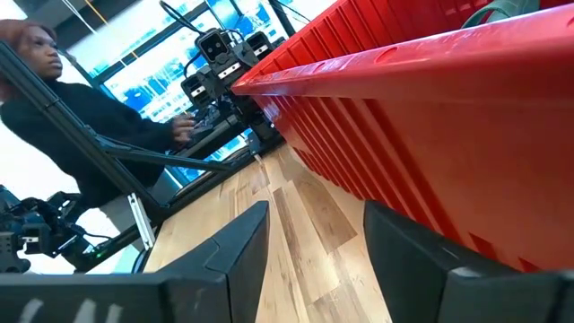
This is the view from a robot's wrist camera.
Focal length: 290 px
1. please estimate depth for the surface at [360, 50]
Round it. Answer in a sentence.
Judging by eye, the surface at [360, 50] is 56 centimeters from the camera.
2. please estimate depth for the surface at [47, 232]
Round it. Answer in a sentence.
Judging by eye, the surface at [47, 232] is 72 centimeters from the camera.
3. please estimate depth for the surface at [108, 172]
Round it. Answer in a sentence.
Judging by eye, the surface at [108, 172] is 71 centimeters from the camera.
4. please estimate depth for the surface at [13, 59]
Round it. Answer in a sentence.
Judging by eye, the surface at [13, 59] is 60 centimeters from the camera.
